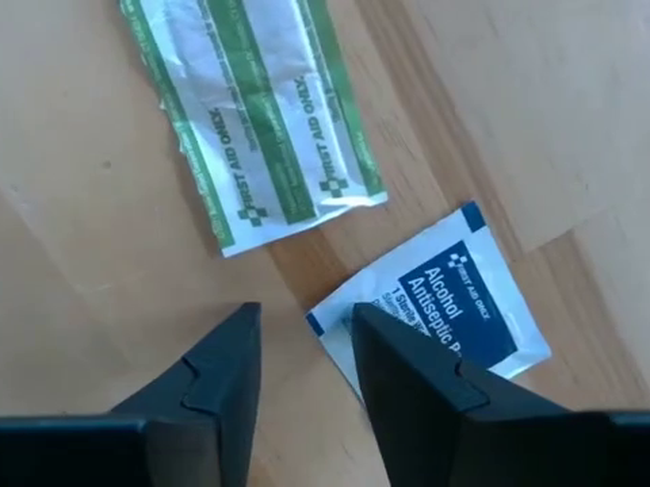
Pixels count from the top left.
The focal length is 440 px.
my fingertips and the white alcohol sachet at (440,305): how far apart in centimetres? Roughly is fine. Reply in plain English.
3 cm from the fingertips.
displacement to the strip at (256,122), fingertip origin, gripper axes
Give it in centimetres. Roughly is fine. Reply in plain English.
The move is 1 cm left, 5 cm up and 0 cm forward.
